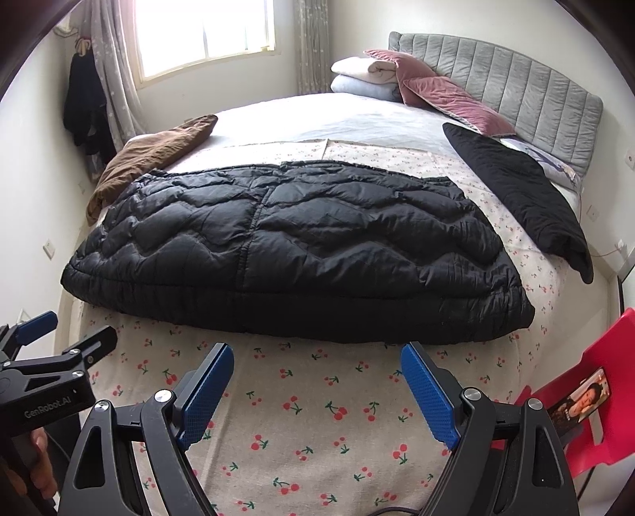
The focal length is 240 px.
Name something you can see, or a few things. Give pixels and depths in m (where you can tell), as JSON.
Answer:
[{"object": "grey ribbed headboard", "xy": [516, 83]}, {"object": "red chair", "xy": [618, 370]}, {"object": "beige sheet", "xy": [318, 417], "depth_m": 0.178}, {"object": "brown pillow", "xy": [151, 159], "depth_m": 0.539}, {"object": "glossy black jacket", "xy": [294, 254], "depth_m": 0.202}, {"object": "matte black garment", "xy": [524, 199]}]

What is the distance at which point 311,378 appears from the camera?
20.1 cm

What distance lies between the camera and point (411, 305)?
0.199 m

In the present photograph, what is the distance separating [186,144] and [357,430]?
866 millimetres

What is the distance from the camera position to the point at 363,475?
14.3cm

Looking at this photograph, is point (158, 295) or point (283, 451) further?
point (158, 295)

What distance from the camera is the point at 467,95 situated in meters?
0.973

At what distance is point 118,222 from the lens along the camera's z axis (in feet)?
0.827

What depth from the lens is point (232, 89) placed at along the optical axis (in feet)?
5.673

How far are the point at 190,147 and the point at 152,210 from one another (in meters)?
0.577

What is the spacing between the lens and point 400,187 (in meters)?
0.289

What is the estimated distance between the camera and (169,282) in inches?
7.64

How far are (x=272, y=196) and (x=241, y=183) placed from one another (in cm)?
7.7

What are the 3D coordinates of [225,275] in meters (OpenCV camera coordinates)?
(-0.080, -0.002, 0.197)

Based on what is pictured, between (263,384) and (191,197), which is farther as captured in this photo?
(191,197)

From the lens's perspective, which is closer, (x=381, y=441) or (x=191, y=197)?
(x=381, y=441)

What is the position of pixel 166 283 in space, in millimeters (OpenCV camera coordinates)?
(-140, 5, 194)

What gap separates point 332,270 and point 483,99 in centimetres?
180.3
